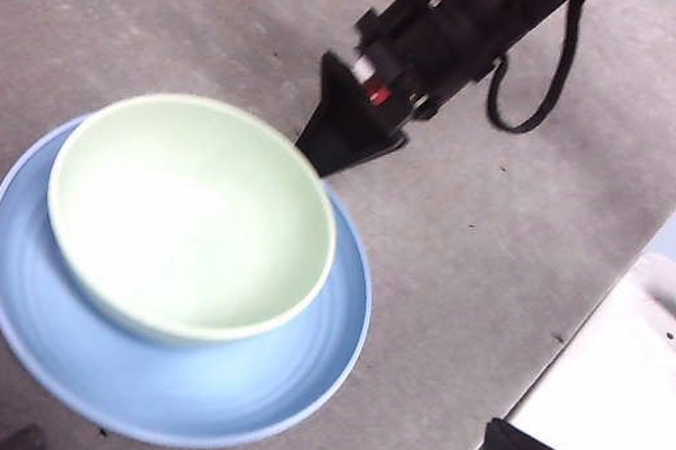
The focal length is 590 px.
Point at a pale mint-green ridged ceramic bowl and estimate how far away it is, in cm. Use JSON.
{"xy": [193, 218], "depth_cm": 34.4}
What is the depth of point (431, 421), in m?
0.37
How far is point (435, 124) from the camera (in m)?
0.52
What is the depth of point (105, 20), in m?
0.49
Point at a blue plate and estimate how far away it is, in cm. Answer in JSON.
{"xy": [236, 393], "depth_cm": 31.4}
